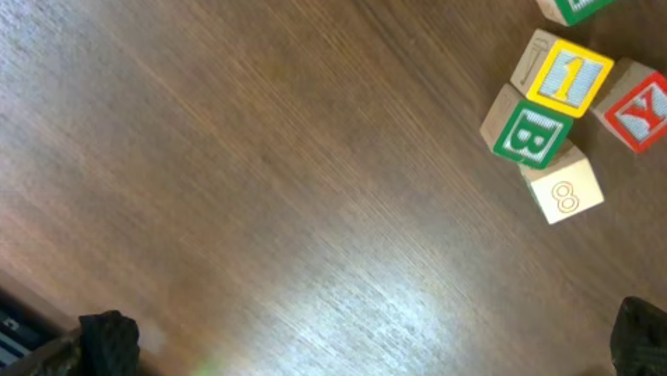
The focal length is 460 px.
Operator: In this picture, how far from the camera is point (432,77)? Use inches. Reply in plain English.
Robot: From the lens, point (432,77) is about 9.4 in away.
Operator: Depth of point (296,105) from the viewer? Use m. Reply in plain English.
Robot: In this image, the depth of point (296,105) is roughly 0.253 m.
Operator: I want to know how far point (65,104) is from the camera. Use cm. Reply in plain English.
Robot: Measured from the camera, point (65,104) is 26.7 cm away.
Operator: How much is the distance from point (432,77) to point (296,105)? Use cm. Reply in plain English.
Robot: distance from point (432,77) to point (296,105) is roughly 7.6 cm
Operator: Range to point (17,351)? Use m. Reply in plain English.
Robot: From the viewpoint of this photo, point (17,351) is 0.340 m away.
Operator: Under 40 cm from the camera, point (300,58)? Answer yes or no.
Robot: Yes.
